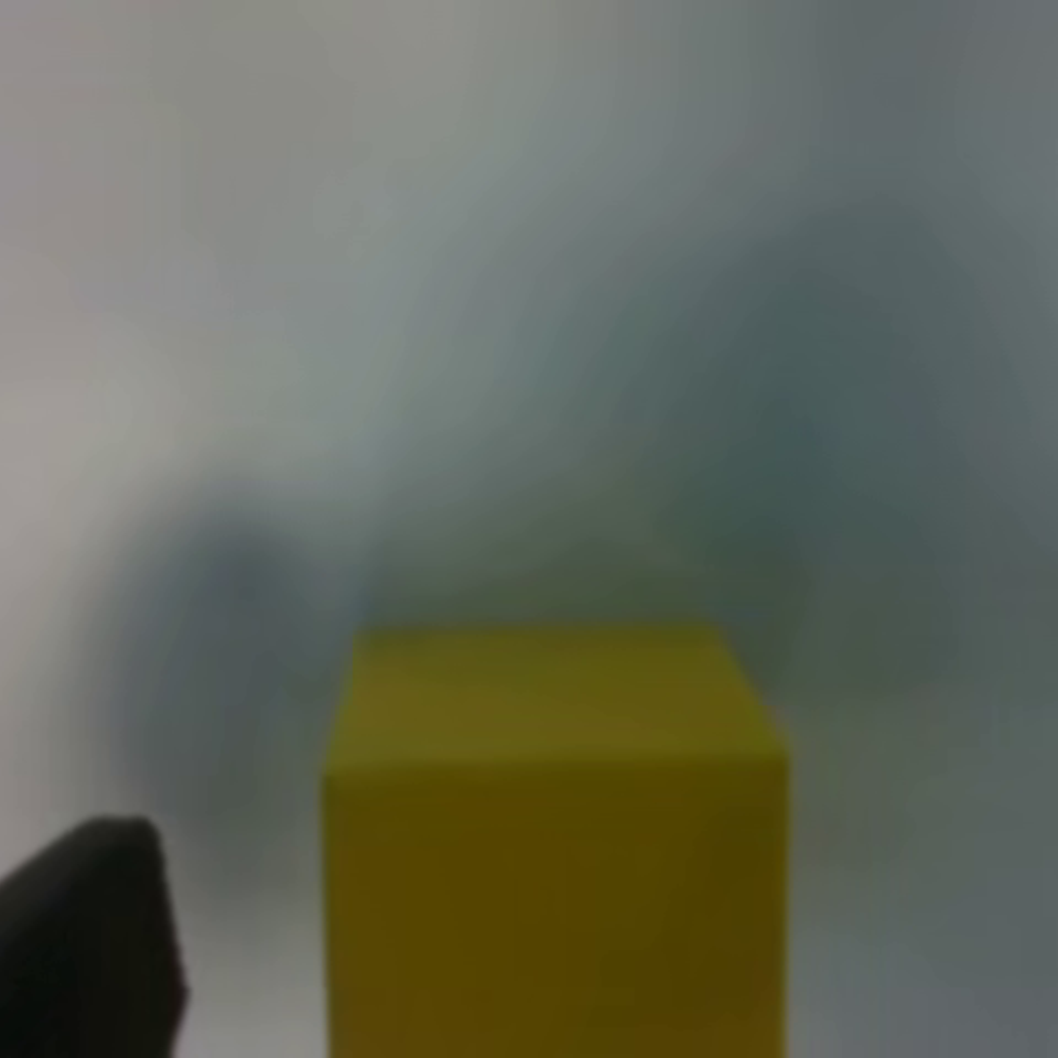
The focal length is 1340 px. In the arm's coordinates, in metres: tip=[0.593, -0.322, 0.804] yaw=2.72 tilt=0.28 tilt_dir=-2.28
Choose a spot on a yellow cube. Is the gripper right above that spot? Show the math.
Yellow cube: pixel (556, 838)
Spot straight below the gripper: (667, 865)
Gap right in the image ≈ -0.010 m
Gap up in the image ≈ 0.005 m
Image right, in the arm's axes = (cos(yaw), sin(yaw)) = (cos(2.72), sin(2.72)) = (-0.912, 0.409)
Image up, in the arm's axes = (-sin(yaw), cos(yaw)) = (-0.409, -0.912)
Move = gap right × image right + gap up × image up = -0.010 × (-0.912, 0.409) + 0.005 × (-0.409, -0.912) = (0.007, -0.009) m
Goal = tip + move = (0.593, -0.322) + (0.007, -0.009) = (0.600, -0.331) m
Distance to move = √(0.007² + (-0.009)²) = 0.011 m
Lined up (within 0.02 m)? 0.011 < 0.02, so yes
